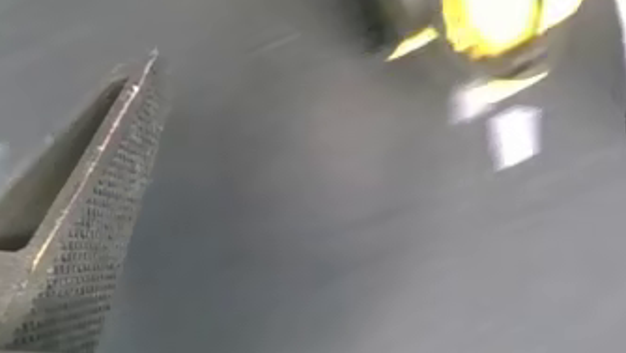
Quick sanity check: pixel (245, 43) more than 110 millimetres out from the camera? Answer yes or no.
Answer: yes
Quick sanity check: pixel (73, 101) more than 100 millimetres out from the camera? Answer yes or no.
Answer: yes
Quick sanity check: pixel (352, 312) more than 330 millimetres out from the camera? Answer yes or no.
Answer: no
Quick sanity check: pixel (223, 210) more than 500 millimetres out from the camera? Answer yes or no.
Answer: no
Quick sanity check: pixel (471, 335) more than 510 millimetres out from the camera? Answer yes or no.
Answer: no
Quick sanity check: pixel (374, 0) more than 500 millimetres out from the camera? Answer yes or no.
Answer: no
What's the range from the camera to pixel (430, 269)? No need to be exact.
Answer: 269 millimetres
